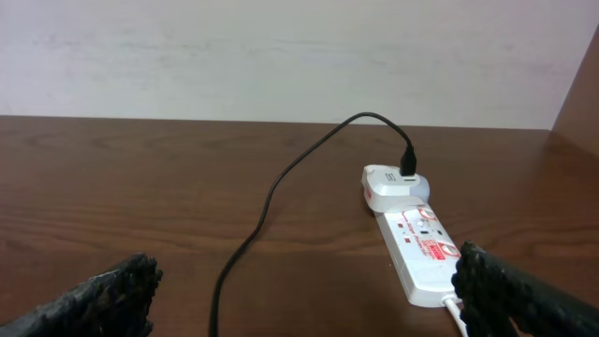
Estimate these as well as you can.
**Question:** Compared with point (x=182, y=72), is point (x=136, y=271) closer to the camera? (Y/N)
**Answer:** Y

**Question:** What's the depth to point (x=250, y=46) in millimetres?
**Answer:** ~549 millimetres

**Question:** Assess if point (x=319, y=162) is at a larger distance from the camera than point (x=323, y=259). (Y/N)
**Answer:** Y

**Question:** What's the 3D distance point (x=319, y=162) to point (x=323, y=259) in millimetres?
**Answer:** ~205 millimetres

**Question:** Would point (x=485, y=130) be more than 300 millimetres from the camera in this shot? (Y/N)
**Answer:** Y

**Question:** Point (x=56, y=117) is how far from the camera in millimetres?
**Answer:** ~603 millimetres

